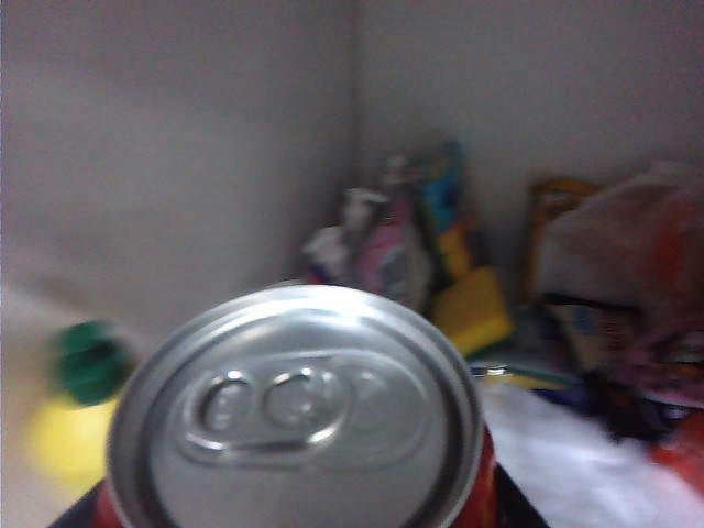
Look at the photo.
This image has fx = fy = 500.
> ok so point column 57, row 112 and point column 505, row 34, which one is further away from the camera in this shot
Point column 505, row 34 is further away.
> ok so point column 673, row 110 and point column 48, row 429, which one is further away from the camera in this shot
Point column 673, row 110 is further away.
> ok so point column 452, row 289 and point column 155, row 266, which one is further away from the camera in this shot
Point column 452, row 289 is further away.
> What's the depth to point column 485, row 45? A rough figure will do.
Roughly 0.50 m.
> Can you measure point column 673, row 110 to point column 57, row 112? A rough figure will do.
Approximately 0.52 m.
